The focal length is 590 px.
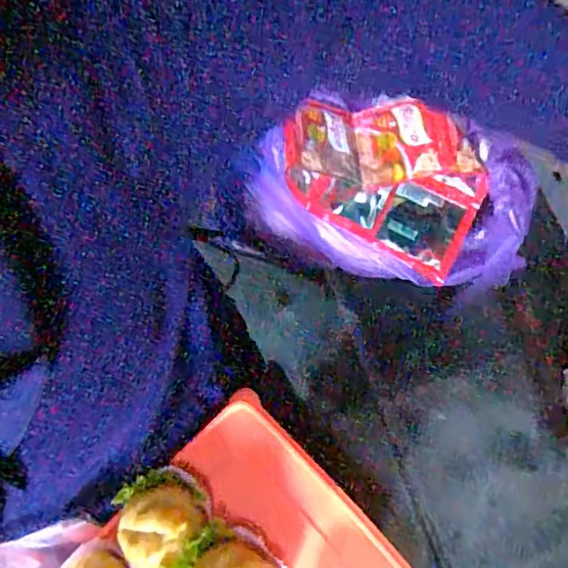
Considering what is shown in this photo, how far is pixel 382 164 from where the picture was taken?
0.532 meters

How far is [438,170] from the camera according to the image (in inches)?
20.56

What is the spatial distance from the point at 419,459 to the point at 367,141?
13.50 inches

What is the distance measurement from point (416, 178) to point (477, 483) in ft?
1.081

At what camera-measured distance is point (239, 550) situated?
1.392 feet

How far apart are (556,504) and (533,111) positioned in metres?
0.384

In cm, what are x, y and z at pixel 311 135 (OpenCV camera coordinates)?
(2.4, -13.4, 52.7)

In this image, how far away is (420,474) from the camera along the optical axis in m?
0.631

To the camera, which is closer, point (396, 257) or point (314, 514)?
point (314, 514)

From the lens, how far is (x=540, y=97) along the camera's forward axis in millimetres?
485

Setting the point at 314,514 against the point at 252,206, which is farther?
the point at 252,206

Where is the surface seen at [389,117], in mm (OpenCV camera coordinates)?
(97, -153, 538)

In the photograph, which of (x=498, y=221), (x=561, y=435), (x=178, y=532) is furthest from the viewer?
(x=561, y=435)

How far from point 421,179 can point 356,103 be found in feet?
0.307

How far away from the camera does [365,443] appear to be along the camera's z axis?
650 mm

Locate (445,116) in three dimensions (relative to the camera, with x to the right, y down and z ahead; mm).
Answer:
(146, -151, 527)

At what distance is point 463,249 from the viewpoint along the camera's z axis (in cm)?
54.6

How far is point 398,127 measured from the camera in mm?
532

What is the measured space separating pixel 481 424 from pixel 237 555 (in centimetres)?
32.6

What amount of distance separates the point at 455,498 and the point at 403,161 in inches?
13.99

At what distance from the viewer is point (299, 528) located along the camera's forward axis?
0.441m

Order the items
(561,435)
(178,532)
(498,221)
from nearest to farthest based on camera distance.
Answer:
(178,532) → (498,221) → (561,435)
